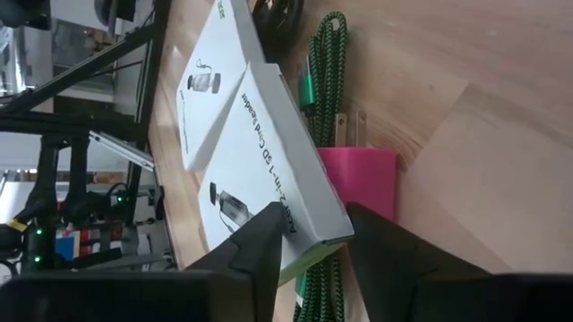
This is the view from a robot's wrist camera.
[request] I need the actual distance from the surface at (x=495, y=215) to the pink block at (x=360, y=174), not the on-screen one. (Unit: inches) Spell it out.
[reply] two inches
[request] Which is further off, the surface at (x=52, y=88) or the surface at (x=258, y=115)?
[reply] the surface at (x=52, y=88)
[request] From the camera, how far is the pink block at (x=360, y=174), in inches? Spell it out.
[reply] five inches
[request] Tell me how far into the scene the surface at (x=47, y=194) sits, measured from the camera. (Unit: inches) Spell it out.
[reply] twenty-six inches
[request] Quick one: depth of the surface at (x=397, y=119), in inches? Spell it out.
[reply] five inches
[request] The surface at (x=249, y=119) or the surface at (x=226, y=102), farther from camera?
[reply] the surface at (x=226, y=102)
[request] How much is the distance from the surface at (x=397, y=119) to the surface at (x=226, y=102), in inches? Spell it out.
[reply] four inches
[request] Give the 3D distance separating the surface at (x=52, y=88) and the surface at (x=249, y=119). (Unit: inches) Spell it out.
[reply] twenty-two inches
